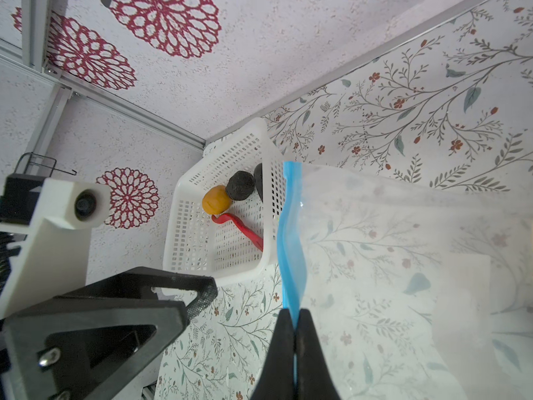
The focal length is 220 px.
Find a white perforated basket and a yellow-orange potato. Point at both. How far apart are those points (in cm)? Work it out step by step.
White perforated basket: pixel (220, 249), depth ≈ 55.6 cm
Yellow-orange potato: pixel (216, 204), depth ≈ 53.0 cm
Gap in the image plane ≈ 10.6 cm
Depth gap = 55.6 - 53.0 = 2.6 cm
Distance = √(gap in the image plane² + depth gap²) = √(10.6² + 2.6²) = 10.9 cm
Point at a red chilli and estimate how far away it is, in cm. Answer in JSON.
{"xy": [241, 228], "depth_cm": 48.7}
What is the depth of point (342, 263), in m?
0.342
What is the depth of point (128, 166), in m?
0.674
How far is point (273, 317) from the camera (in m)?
0.402
